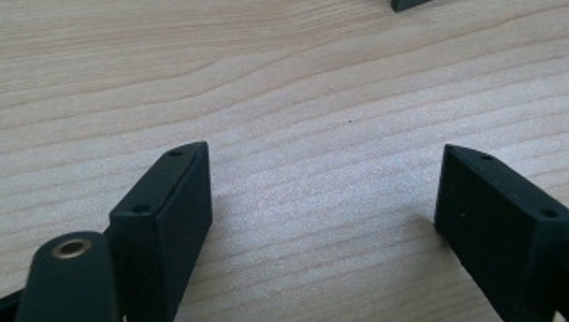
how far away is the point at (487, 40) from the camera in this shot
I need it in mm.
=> 142
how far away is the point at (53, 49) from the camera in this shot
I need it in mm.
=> 138
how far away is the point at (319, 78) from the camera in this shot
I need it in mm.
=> 133
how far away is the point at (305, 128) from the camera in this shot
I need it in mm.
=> 124
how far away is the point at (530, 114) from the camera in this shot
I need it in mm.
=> 127
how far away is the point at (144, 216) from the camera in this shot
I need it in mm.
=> 65
